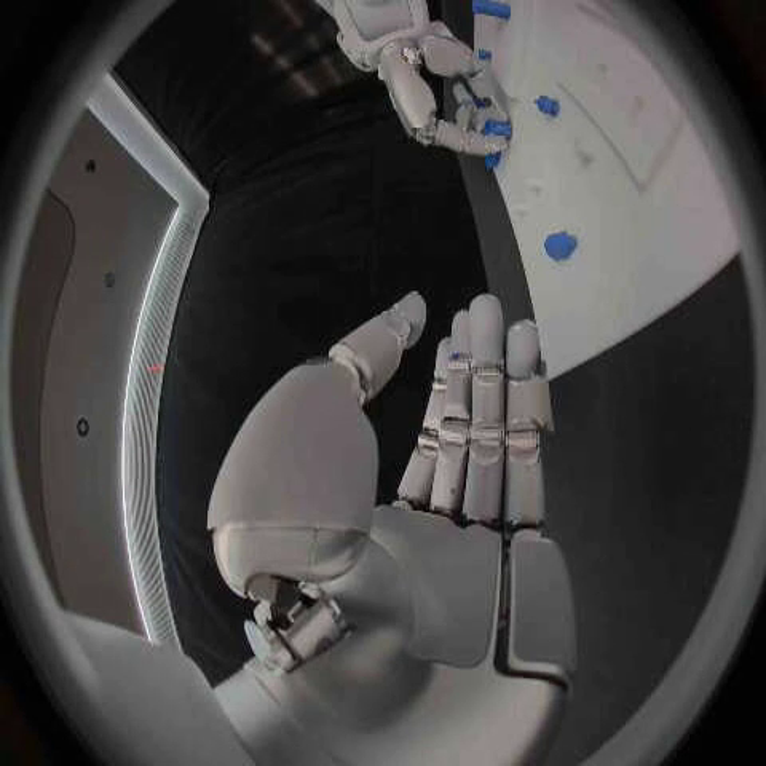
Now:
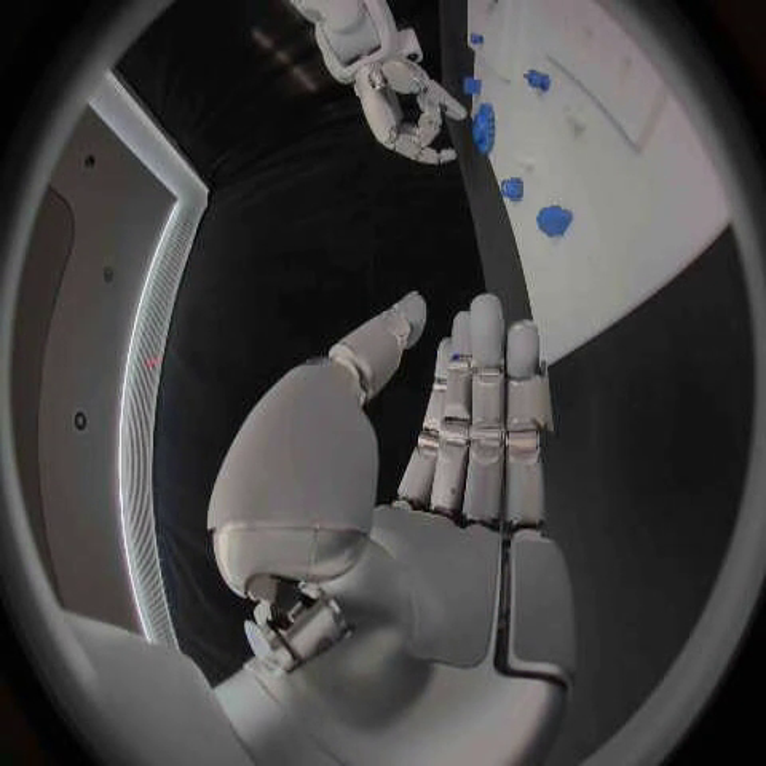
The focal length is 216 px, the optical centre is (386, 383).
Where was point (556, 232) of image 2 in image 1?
[561, 256]
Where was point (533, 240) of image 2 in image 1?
[538, 259]
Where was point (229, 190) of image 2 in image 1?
[229, 196]
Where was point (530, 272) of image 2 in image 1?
[535, 290]
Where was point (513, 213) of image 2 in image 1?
[518, 230]
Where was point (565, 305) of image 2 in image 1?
[568, 325]
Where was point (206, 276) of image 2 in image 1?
[208, 282]
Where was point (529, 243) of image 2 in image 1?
[534, 262]
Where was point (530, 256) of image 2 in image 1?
[535, 274]
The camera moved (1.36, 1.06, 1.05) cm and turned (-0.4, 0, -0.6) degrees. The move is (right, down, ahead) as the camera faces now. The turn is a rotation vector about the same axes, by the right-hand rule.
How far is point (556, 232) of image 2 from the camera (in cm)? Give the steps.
Same point in image 1: (561, 256)
Lens distortion: too large to triangulate
Depth ~ 12.3 cm
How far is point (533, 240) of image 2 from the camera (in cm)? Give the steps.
Same point in image 1: (538, 259)
Lens distortion: too large to triangulate
Depth ~ 16.4 cm
